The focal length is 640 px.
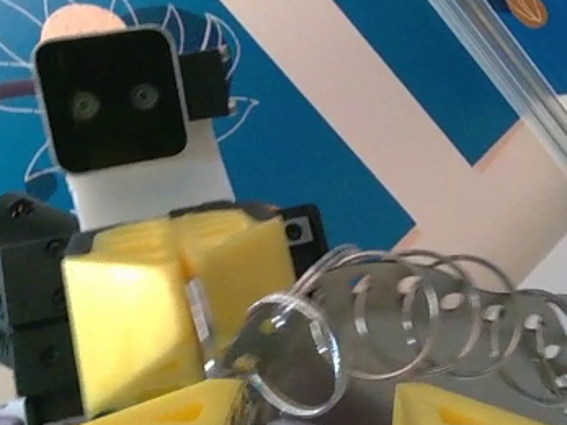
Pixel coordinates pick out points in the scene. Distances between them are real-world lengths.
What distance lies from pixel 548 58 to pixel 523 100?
0.251ft

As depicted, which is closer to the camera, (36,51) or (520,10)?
(36,51)

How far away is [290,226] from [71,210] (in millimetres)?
587

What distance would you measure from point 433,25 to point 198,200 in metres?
0.68

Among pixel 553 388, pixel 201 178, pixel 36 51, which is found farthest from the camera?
pixel 201 178

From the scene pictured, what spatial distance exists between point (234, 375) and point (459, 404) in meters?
0.05

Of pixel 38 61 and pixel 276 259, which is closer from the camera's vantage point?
pixel 276 259

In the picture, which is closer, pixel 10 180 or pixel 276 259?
pixel 276 259

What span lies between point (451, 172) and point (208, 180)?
0.67 m

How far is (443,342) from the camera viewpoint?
0.376 ft

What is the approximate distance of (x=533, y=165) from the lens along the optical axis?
0.87 meters

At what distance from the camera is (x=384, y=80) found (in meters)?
0.81

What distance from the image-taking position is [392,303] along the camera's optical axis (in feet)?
0.38

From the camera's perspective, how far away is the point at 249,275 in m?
0.13

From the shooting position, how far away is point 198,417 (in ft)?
0.26

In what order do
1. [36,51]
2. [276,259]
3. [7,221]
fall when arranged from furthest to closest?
[7,221] → [36,51] → [276,259]

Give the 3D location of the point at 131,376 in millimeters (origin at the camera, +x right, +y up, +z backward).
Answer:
(-29, -32, -128)

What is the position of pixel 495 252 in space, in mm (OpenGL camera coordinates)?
(291, -55, -870)

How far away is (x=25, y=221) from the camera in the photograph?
0.27m

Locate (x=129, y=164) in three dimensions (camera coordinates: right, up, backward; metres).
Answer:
(-0.048, 0.015, -0.203)

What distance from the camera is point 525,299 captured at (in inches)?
4.68

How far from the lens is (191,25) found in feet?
2.48
